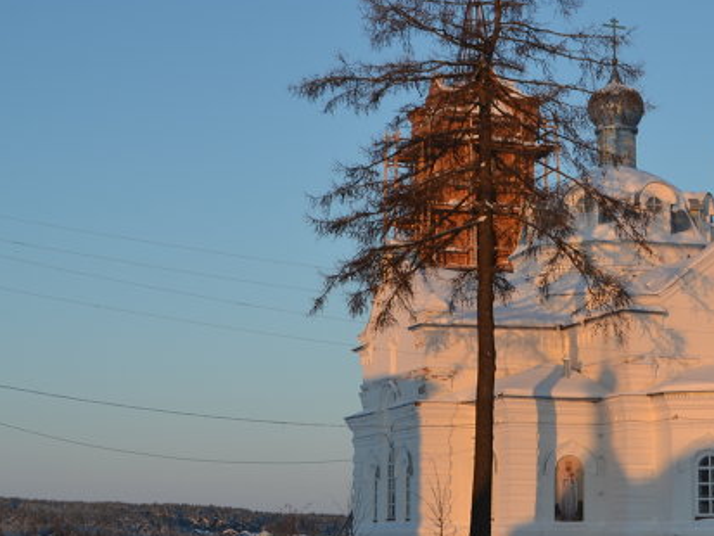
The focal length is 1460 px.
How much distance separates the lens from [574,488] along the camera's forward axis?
3223 cm

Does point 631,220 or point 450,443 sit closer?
point 631,220

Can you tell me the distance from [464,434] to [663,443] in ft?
15.0

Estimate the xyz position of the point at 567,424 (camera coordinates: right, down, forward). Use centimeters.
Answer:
(469, 348, 3224)

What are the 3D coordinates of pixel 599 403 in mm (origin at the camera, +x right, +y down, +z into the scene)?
(5415, 3042, 32400)

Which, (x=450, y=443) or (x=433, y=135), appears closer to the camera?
(x=433, y=135)

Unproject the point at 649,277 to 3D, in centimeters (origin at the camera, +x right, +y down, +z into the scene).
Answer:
(665, 22, 3287)

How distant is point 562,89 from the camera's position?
25666 mm

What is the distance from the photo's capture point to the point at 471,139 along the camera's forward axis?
26.1 m

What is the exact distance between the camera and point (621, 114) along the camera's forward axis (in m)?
38.7

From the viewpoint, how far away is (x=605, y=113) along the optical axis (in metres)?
38.6

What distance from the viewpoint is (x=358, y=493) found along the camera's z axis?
3711cm

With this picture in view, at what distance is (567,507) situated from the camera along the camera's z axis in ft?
105

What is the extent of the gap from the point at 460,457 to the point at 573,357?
3.60 metres

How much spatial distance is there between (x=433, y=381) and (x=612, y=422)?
165 inches

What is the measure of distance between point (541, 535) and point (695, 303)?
242 inches

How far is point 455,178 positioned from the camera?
85.3 ft

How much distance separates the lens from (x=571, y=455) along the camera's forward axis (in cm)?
3223

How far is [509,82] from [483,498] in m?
7.47

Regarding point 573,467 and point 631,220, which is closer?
point 631,220

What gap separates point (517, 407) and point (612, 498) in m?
2.88
